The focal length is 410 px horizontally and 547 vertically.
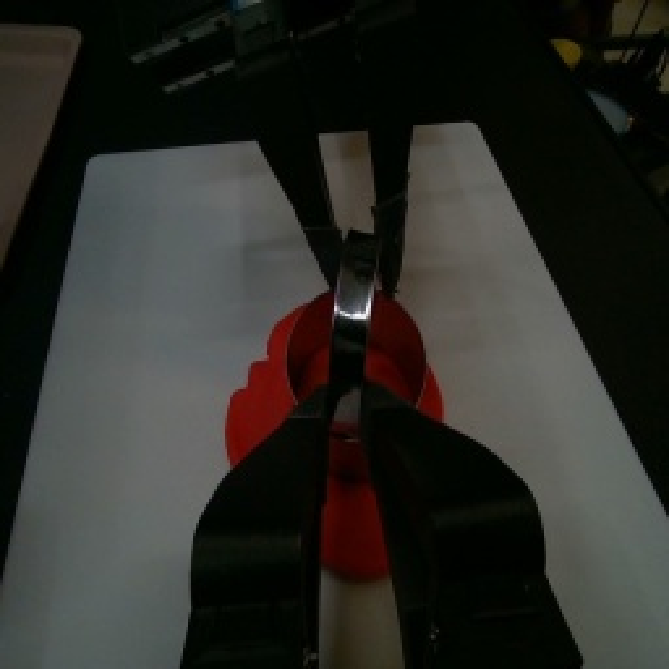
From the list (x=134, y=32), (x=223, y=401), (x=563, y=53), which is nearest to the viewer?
(x=134, y=32)

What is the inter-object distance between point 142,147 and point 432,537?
0.864ft

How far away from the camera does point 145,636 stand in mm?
144

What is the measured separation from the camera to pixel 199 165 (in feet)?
0.836

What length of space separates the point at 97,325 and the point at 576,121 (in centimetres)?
33.7

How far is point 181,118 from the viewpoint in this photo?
10.88 inches

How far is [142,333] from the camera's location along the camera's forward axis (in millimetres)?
199

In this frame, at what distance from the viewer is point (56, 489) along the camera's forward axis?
0.164 metres

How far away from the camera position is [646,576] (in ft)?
0.533

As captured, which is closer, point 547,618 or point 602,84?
point 547,618

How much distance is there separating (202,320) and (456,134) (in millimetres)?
198

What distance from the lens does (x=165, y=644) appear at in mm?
143

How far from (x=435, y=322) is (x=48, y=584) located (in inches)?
7.30

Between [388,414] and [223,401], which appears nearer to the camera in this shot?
[388,414]

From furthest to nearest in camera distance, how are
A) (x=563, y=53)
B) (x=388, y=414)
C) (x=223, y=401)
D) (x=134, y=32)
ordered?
(x=563, y=53)
(x=223, y=401)
(x=134, y=32)
(x=388, y=414)

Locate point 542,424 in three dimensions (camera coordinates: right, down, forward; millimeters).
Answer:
(97, 31, 190)

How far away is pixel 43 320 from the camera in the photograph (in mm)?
200

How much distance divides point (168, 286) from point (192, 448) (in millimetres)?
72

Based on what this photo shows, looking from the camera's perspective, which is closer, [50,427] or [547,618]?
[547,618]

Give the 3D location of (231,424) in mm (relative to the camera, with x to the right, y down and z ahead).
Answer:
(-43, 27, 170)

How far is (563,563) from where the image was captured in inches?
6.41

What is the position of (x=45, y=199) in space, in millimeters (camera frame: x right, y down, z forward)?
(-168, -60, 236)

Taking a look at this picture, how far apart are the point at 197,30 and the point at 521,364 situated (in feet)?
0.596
